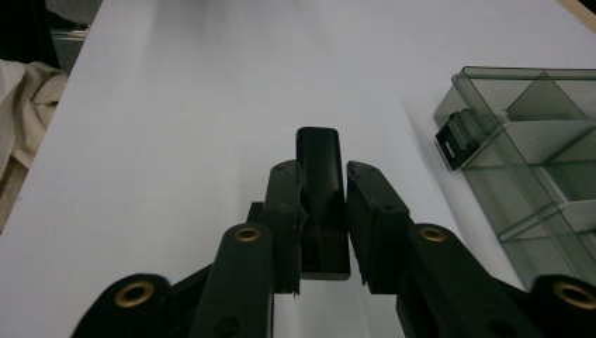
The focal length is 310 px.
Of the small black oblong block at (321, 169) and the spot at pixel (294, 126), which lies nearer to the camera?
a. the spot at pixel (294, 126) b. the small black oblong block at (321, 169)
b
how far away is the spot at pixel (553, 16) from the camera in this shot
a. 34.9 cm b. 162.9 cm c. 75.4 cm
a
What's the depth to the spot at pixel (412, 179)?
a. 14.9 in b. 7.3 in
b
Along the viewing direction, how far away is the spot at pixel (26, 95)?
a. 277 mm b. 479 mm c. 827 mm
a
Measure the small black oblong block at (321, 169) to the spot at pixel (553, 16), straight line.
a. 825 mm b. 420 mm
b
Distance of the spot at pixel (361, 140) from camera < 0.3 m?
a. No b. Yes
b
